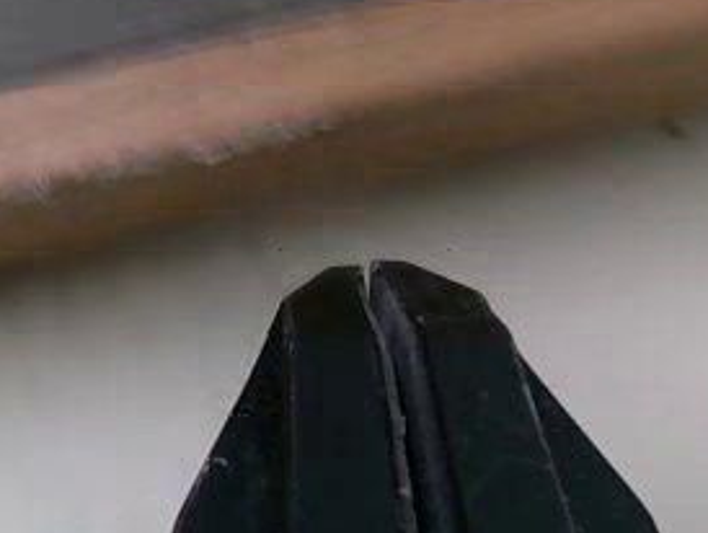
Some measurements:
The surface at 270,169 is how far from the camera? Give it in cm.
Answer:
9.9
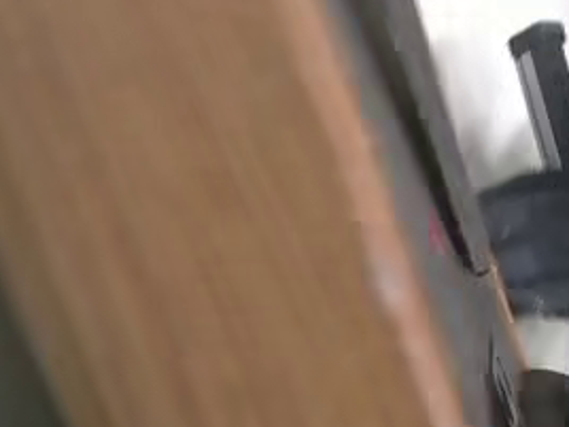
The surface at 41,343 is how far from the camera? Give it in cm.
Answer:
6.2
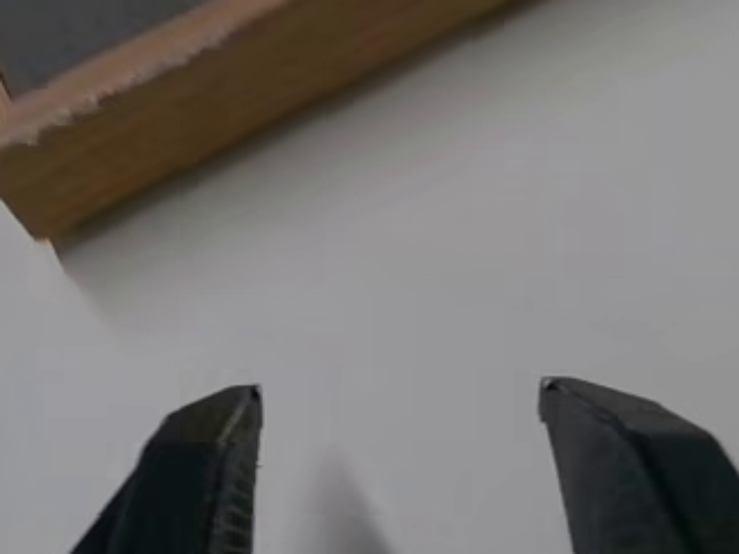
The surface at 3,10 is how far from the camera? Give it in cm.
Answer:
16.0
